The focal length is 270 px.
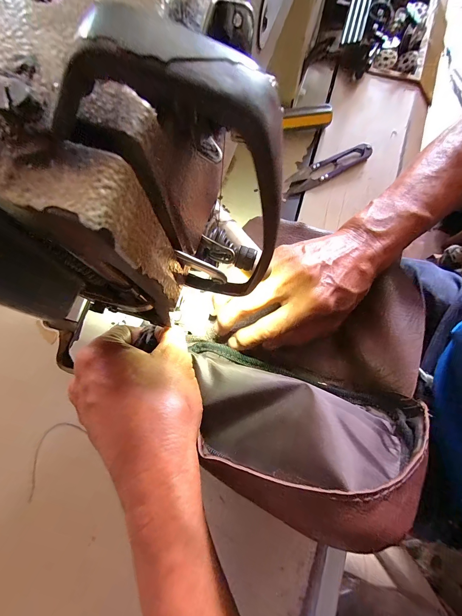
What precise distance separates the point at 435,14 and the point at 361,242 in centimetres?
35.6

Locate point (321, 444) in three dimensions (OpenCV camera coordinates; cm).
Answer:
(5.0, 7.6, 15.2)

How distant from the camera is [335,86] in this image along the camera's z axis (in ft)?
1.083

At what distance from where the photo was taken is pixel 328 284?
208 millimetres

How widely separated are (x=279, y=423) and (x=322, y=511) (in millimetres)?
59

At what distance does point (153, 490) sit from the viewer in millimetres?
122

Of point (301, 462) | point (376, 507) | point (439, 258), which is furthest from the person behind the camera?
point (439, 258)

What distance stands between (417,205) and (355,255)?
0.240 ft

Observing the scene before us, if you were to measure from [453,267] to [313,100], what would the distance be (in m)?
0.639

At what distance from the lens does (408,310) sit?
23.8 centimetres

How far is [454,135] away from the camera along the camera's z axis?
246 mm

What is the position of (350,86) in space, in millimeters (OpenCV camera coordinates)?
(145, -268, 331)

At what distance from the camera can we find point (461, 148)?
0.780 ft

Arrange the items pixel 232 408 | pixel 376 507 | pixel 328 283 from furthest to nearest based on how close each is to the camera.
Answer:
pixel 328 283 > pixel 232 408 > pixel 376 507

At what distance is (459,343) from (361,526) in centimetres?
30.5

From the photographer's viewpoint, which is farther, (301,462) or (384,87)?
(384,87)

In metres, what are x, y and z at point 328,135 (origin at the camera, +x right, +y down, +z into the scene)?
(0.115, -0.202, 0.320)

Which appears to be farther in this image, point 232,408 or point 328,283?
point 328,283

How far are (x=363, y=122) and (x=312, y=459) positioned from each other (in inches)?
14.48

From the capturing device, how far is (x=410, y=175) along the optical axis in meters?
0.247

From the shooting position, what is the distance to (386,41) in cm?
32.9

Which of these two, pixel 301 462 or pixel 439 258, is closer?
pixel 301 462

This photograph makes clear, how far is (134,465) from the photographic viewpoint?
127mm
